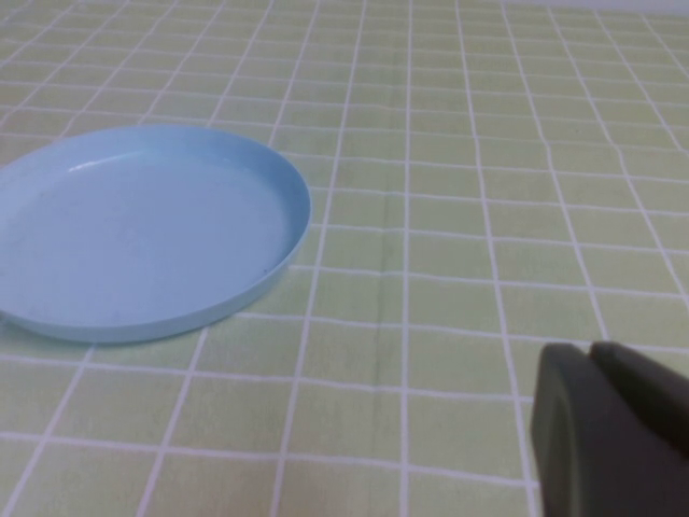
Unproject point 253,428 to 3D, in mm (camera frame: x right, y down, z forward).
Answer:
(-37, 66, 277)

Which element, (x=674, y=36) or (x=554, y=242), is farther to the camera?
(x=674, y=36)

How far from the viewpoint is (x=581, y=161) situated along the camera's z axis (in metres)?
0.459

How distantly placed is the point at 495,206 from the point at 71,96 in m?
0.333

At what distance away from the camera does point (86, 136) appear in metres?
0.424

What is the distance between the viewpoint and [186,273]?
13.73 inches

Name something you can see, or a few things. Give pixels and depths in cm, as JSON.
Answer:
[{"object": "light blue plate", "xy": [140, 232], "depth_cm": 37.5}]

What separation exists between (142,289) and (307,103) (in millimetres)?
237

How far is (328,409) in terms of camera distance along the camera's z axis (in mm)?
285

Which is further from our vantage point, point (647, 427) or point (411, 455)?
point (411, 455)

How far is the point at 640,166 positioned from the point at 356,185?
0.656ft

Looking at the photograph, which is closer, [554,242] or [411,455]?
[411,455]

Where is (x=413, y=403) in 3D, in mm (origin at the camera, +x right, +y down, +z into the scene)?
(32, 58, 290)

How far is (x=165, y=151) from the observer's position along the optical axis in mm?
437

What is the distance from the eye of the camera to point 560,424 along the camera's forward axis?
0.280 feet

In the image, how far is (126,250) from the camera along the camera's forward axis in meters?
0.362

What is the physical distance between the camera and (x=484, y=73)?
569 mm

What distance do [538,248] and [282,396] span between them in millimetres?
181
